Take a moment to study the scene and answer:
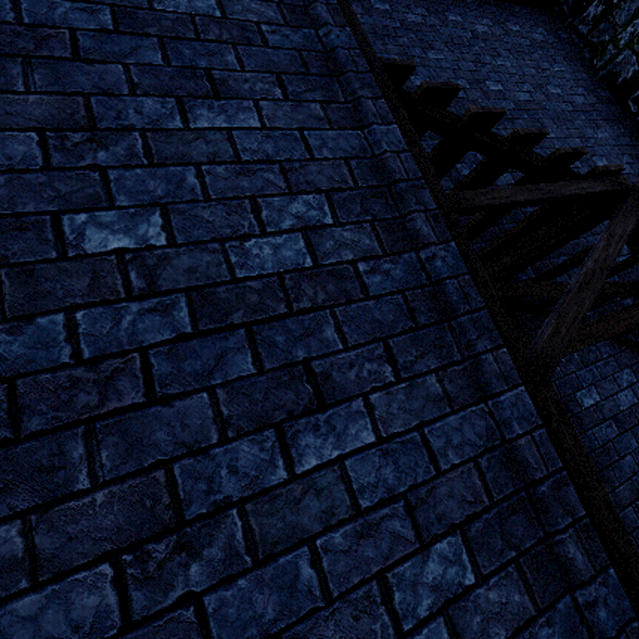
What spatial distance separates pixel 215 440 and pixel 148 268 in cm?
66

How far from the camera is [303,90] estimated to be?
240 cm

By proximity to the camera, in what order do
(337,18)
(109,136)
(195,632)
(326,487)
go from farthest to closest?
(337,18)
(109,136)
(326,487)
(195,632)

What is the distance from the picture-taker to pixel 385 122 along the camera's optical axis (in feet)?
8.20

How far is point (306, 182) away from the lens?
219cm

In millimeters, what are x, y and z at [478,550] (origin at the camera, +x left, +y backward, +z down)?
(-596, -1875, 838)

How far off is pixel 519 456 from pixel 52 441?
174 centimetres

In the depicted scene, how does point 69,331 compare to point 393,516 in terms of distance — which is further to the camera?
point 393,516

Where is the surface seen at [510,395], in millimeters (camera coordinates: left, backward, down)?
(-848, -2145, 321)

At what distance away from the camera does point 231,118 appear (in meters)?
2.15

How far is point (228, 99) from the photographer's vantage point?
86.2 inches

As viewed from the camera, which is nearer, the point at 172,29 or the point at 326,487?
the point at 326,487

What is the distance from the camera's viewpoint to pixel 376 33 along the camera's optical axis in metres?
6.22

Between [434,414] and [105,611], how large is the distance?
1.26 meters

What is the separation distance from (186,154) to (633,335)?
602 cm

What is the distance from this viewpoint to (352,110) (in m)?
2.49

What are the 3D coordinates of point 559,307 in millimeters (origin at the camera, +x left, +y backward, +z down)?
(-1402, -2746, -84)

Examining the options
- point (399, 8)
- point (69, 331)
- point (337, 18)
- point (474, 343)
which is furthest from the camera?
point (399, 8)

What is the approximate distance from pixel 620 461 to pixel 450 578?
13.9 feet

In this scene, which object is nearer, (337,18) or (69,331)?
(69,331)

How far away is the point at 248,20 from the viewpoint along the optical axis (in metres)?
2.44

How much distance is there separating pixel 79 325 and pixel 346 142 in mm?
1531

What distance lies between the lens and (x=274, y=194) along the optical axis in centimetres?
209
